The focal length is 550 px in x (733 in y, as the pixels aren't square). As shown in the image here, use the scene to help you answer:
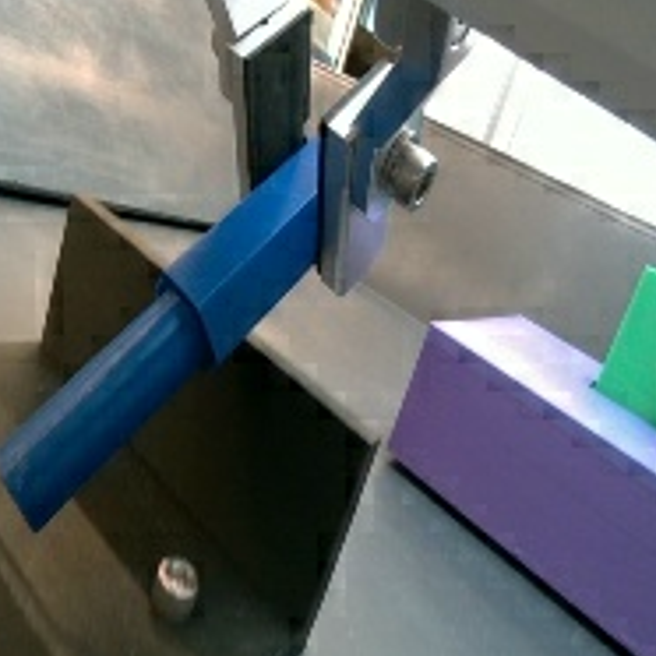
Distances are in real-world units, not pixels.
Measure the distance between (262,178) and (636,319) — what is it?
0.772 feet

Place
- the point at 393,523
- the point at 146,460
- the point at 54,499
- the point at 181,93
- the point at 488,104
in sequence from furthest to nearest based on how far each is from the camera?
the point at 488,104
the point at 181,93
the point at 393,523
the point at 146,460
the point at 54,499

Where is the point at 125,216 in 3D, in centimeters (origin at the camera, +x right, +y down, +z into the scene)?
(-14.6, -6.0, 38.6)

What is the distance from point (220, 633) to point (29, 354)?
0.102 metres

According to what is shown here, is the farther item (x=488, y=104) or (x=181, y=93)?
(x=488, y=104)

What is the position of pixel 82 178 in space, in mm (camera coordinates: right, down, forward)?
(-164, -75, 354)

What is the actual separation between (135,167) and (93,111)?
0.136ft

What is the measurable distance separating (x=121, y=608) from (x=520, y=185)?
0.490 meters

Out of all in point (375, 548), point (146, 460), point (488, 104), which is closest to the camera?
point (146, 460)

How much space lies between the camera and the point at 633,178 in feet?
5.002

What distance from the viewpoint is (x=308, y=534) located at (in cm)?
13.3

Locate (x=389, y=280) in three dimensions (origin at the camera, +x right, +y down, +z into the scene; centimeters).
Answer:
(6.2, -3.7, 57.3)

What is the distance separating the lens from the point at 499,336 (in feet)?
0.981

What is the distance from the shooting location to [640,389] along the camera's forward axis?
30.0 cm

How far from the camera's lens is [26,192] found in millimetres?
320

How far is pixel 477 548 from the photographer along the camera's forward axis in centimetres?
23.4

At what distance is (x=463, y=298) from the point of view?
21.37 inches

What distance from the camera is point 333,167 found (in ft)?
0.408

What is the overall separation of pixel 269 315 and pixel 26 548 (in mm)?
250

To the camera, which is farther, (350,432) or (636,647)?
(636,647)

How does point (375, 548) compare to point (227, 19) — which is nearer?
point (227, 19)

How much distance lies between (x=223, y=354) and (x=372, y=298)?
433 millimetres

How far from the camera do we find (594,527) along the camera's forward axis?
219mm
